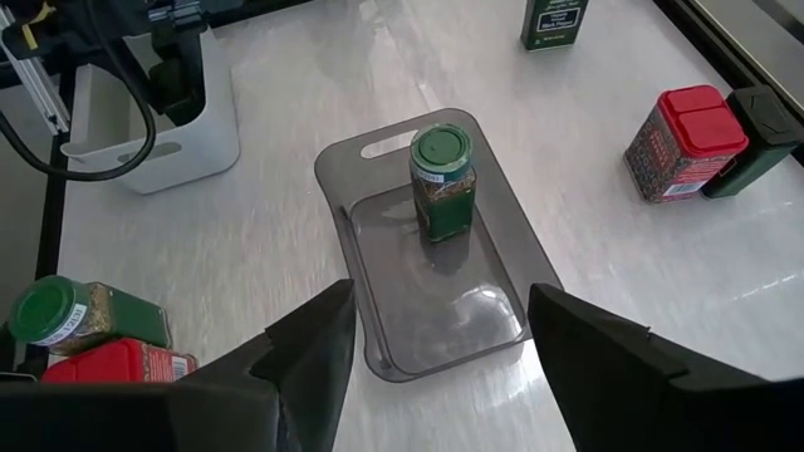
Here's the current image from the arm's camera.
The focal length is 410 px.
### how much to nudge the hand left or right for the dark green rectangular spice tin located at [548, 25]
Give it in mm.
right by 148 millimeters

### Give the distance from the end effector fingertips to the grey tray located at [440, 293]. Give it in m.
approximately 0.25 meters

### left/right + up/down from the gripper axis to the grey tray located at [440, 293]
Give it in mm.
right by 22 millimeters; down by 123 millimeters

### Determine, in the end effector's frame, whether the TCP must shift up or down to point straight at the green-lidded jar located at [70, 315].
down

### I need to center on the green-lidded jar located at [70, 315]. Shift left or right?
left

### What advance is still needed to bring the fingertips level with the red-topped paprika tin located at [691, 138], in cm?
approximately 22 centimeters

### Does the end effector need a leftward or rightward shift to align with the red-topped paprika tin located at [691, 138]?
right

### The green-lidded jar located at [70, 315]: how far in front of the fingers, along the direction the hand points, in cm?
approximately 14 centimeters

